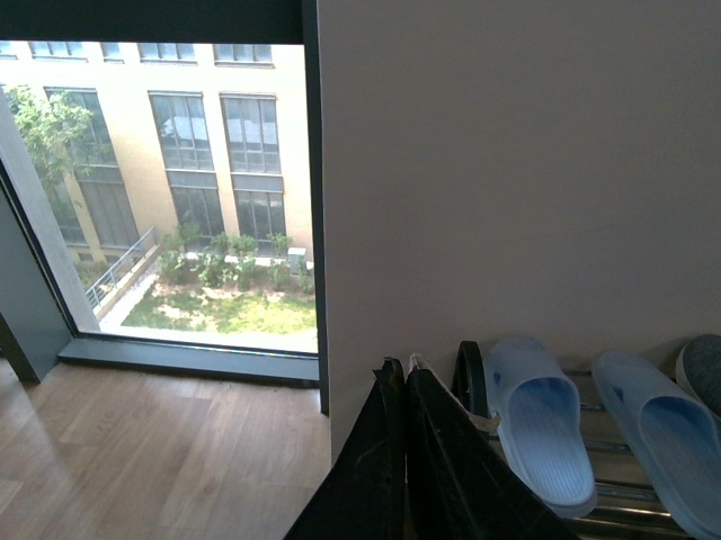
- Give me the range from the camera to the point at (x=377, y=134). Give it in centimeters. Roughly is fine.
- About 47 cm.
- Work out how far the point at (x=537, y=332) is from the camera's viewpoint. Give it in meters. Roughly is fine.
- I'd estimate 0.60 m.
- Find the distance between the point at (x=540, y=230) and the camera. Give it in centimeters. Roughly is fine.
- It's roughly 52 cm from the lens.
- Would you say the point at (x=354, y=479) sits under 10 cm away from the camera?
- Yes
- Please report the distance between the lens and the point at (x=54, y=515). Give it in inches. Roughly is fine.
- It's 41 in away.
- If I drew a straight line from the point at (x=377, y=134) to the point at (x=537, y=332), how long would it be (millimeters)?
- ~337 mm
